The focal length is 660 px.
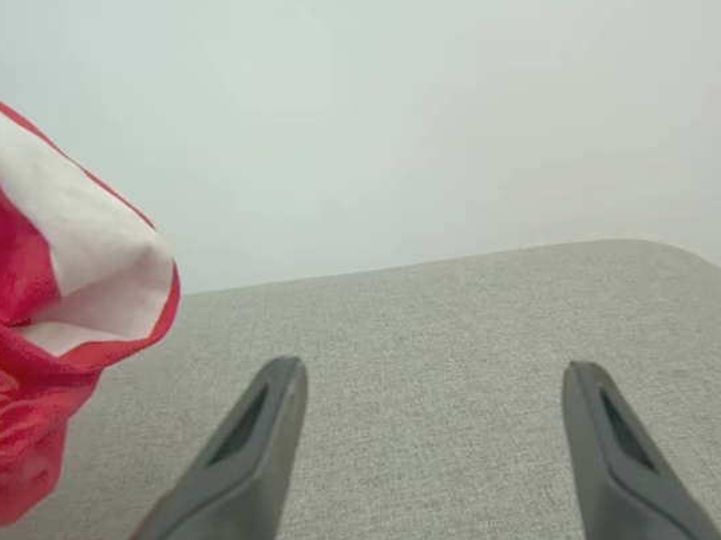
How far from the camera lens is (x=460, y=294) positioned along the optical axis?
42.3 cm

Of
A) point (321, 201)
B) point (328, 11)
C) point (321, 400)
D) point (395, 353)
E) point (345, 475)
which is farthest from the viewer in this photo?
point (321, 201)

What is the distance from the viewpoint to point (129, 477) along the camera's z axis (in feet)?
0.91

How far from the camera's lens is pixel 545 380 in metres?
0.32

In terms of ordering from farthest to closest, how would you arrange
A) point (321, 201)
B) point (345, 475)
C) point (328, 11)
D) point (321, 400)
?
point (321, 201) → point (328, 11) → point (321, 400) → point (345, 475)

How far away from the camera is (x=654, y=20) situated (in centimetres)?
63.9

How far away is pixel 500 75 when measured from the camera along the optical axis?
64.6 cm

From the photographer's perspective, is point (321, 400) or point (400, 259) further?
point (400, 259)

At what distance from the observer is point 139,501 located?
0.27m

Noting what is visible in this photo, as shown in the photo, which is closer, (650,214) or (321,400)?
(321,400)

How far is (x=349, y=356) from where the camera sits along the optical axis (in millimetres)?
355

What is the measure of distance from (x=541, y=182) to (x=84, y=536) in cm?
56.3

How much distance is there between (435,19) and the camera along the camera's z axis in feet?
2.04

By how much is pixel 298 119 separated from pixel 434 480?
17.84 inches

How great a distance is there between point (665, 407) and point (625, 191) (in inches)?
18.45

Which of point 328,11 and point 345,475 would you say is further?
point 328,11

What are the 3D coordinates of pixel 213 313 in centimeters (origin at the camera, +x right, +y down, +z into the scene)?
(-9.2, 2.8, 42.7)

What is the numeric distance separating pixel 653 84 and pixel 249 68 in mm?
408

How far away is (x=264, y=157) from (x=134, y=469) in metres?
0.42

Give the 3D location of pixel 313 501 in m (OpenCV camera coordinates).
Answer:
(-0.018, 0.090, 0.257)

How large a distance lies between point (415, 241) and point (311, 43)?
0.22 m

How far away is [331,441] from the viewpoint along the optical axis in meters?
0.29

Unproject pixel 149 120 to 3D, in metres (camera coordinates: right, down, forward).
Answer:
(-0.192, -0.135, 0.630)
